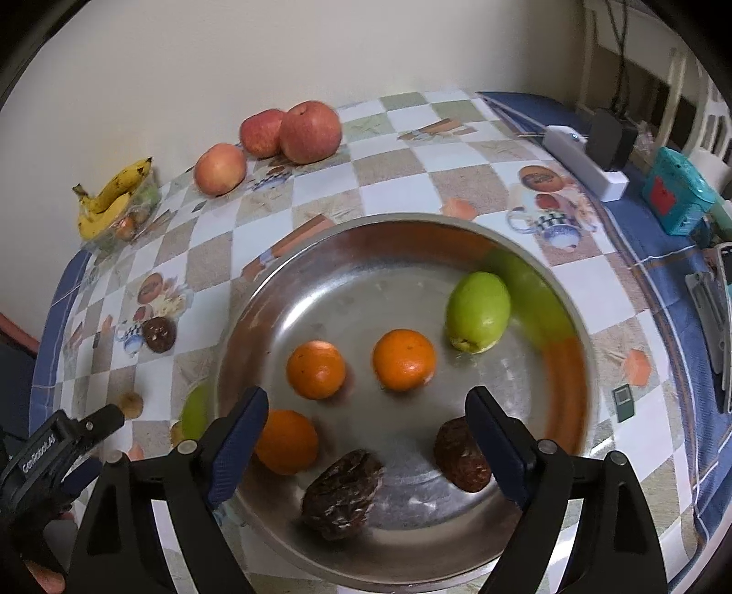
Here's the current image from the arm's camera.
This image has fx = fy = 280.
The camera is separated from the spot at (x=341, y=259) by 19.5 centimeters.
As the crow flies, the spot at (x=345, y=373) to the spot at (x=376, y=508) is 8.7 centimeters.
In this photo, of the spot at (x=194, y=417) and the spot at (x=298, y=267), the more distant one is the spot at (x=298, y=267).
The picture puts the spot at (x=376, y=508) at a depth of 13.3 centimeters.
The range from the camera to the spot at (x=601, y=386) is 13.2 centimeters.
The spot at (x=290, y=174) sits 28.2 centimeters from the camera.
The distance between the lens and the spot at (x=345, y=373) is 17.5 centimeters.
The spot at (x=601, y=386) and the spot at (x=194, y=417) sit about 26.4 centimeters from each other.
